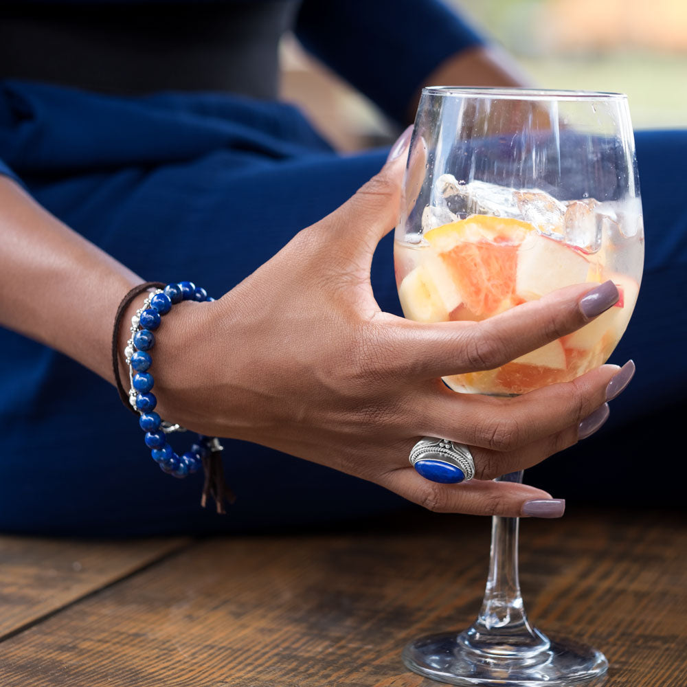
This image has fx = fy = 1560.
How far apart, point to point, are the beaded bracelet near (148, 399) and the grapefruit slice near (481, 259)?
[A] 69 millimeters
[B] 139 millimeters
B
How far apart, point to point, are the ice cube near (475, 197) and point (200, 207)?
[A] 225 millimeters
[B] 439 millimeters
A
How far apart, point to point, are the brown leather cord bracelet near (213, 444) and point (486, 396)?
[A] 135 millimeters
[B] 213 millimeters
A
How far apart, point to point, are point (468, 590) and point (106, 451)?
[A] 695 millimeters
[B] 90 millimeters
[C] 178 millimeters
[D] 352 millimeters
C
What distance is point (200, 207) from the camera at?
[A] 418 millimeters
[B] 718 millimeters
B
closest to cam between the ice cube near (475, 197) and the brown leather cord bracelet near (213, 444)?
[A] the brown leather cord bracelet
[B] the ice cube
B
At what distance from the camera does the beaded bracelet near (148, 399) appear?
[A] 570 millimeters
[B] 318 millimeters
A
